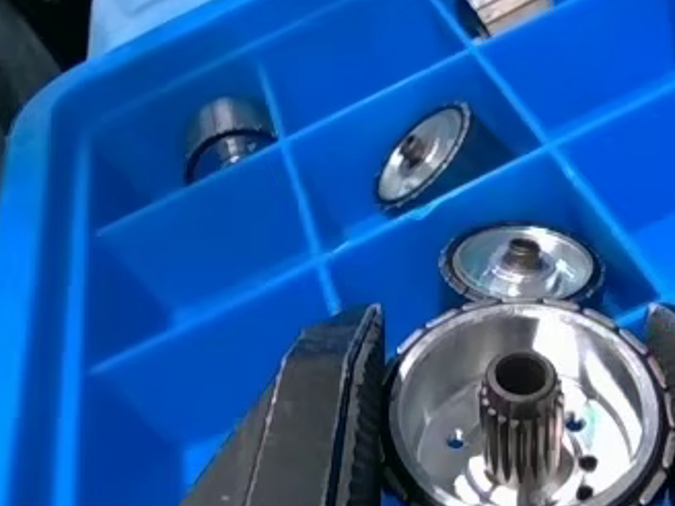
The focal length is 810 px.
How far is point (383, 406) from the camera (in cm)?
9.2
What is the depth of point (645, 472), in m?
0.083
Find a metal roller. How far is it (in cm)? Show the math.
Position in the image: (527, 426)
Edges: (387, 464), (669, 464)
Apparent size = 669 - 387 = 282 px
Actual size ~ 3.0 cm
Distance from the camera = focal length * actual size / apparent size = 810 * 3.0 / 282 = 8.6 cm
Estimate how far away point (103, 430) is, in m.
0.155
